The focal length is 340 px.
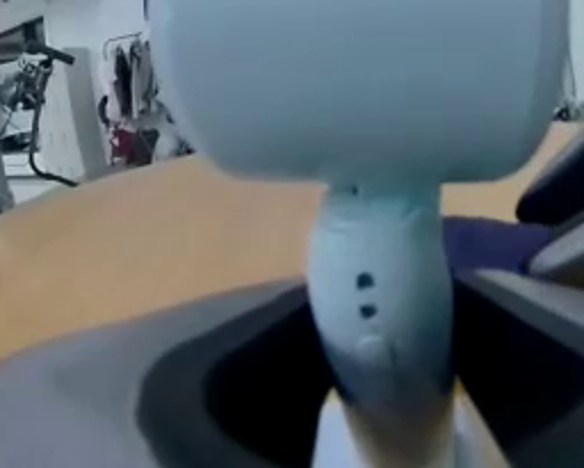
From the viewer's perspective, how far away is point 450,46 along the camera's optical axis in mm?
52

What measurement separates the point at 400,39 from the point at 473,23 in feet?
0.048

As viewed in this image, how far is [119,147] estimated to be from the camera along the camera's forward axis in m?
3.730

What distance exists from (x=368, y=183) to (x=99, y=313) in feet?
0.787

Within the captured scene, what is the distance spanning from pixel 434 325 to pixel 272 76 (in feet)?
0.260

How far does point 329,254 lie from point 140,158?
3939 millimetres

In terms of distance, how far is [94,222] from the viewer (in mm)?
413

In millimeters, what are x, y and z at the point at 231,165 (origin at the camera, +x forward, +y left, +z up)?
(91, 16, 17)

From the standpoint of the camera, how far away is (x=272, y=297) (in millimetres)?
106

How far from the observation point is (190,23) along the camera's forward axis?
0.065 m

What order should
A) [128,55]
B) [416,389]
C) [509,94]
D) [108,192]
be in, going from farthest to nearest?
[128,55], [108,192], [416,389], [509,94]

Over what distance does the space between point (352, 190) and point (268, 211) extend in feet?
0.937

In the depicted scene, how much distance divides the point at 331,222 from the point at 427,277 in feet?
0.095

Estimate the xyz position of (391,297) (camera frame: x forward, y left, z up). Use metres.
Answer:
(0.089, -0.025, -0.017)

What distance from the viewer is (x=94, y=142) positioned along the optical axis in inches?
152.61

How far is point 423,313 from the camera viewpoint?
93 mm

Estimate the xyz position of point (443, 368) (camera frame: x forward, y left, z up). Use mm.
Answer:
(107, -45, -46)

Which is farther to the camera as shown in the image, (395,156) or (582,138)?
(582,138)

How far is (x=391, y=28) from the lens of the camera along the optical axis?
0.053 m

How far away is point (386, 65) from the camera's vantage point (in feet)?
0.188

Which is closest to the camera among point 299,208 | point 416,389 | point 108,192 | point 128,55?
point 416,389

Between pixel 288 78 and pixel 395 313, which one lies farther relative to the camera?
pixel 395 313

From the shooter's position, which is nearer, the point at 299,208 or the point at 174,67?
the point at 174,67
